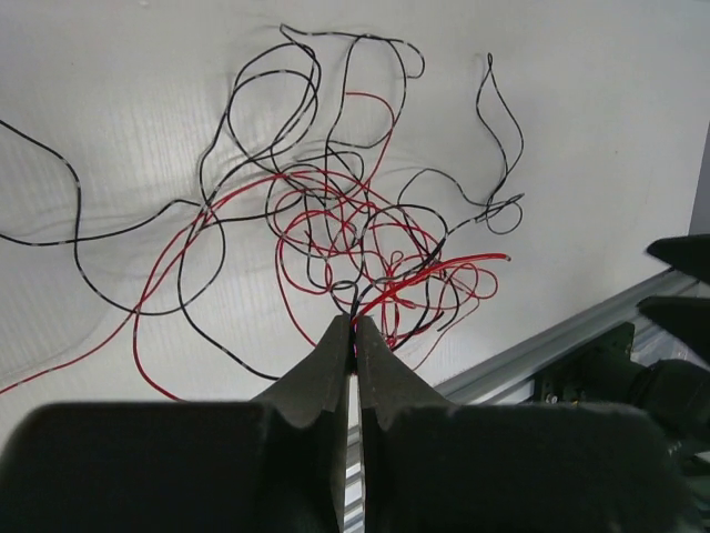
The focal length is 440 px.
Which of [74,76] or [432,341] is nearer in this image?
[74,76]

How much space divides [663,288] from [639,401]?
219 mm

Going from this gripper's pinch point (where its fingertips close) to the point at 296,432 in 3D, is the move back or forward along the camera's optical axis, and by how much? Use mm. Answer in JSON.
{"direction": "back", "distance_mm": 109}

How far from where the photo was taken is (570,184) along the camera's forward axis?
1.394 ft

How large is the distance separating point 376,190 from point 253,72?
114 millimetres

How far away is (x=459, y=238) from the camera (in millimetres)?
369

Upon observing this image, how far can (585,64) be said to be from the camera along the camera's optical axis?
390 mm

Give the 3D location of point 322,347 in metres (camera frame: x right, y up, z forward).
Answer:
(-0.006, -0.018, 0.109)

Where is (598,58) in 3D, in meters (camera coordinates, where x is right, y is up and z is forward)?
(0.242, 0.207, 0.396)

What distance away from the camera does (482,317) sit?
16.30 inches

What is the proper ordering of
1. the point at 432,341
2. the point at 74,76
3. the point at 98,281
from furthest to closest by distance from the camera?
the point at 432,341, the point at 98,281, the point at 74,76

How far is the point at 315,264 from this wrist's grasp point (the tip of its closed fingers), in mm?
159

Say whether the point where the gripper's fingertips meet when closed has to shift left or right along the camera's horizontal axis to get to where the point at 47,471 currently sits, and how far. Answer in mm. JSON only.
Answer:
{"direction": "left", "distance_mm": 19}

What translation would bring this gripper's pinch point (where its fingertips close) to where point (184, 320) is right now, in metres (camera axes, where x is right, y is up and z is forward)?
(-0.098, -0.010, 0.119)

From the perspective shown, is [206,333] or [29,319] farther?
[206,333]

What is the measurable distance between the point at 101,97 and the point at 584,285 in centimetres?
49.9

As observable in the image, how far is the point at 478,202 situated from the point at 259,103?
0.205 metres

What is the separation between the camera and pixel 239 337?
29.0 centimetres

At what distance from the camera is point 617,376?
49.4cm

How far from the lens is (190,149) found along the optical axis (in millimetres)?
243

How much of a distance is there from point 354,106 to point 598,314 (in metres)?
0.434

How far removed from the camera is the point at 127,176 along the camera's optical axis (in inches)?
9.10

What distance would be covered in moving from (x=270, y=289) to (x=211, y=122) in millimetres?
110

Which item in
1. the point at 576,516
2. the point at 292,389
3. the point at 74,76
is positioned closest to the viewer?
the point at 576,516

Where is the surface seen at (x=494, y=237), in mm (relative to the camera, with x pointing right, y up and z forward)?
(137, 37, 391)

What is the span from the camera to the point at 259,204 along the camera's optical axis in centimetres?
27.2

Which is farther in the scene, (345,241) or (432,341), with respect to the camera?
(432,341)
